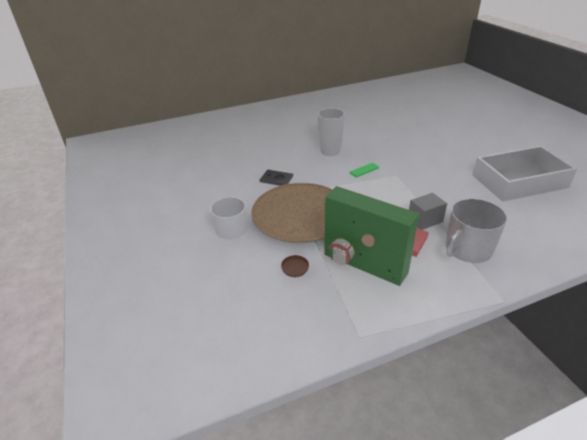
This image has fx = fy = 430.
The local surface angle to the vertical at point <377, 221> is 0°.
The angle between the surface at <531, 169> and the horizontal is 1°.
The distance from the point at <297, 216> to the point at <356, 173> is 0.227 meters.
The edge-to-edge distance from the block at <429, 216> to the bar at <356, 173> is 0.198 meters.
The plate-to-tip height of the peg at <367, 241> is 0.006 meters.
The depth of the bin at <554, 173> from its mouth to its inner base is 0.047 meters.
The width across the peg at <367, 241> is 0.023 meters.
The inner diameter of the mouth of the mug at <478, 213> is 0.095 meters.
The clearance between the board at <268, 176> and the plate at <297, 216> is 0.016 meters.
